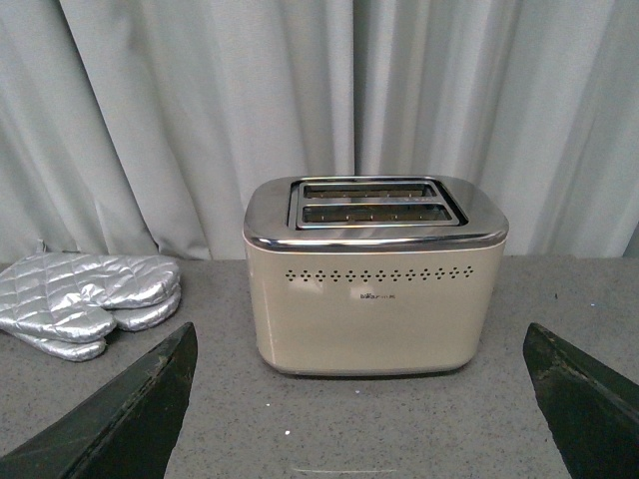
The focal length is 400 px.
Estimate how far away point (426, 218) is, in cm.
38.2
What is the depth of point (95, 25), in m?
0.45
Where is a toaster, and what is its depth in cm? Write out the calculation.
Position in the image: (373, 268)
Edge pixels: (250, 277), (497, 274)
Size in the image = sqrt((497 - 250)**2 + (277 - 274)**2) = 247 px
Actual size ~ 23.2 cm
Depth = focal length * actual size / size in the image = 400 * 23.2 / 247 = 37.6 cm
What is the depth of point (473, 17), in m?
0.48
